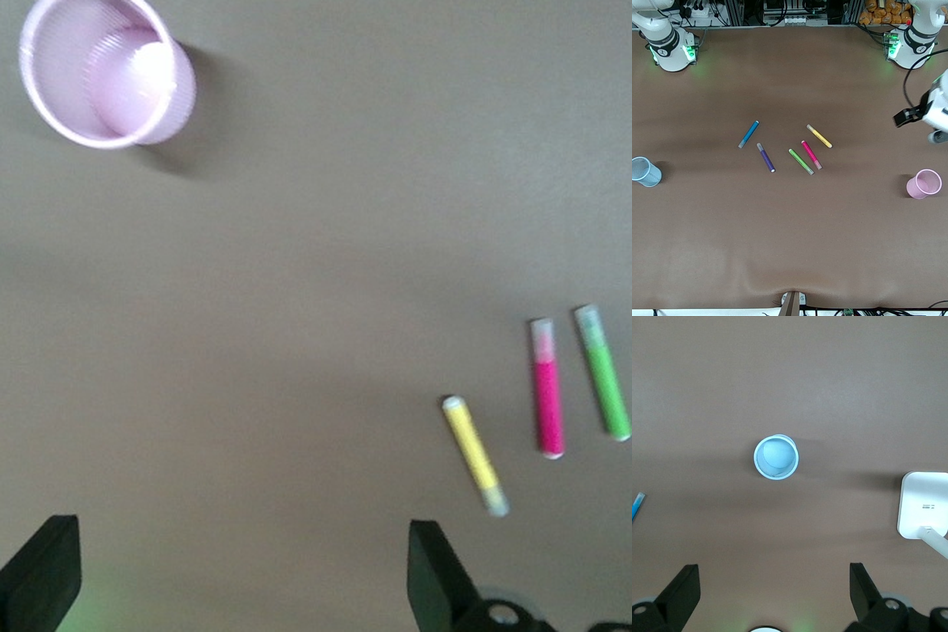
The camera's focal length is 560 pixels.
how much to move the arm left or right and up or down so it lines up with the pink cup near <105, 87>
Move the gripper 0.117 m to the left and 0.226 m up.
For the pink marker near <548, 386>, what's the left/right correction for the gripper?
Something like 0.242 m to the right.
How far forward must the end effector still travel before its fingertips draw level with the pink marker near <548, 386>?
0.317 m in the pointing direction.
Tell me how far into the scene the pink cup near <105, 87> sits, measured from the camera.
Roughly 0.405 m.
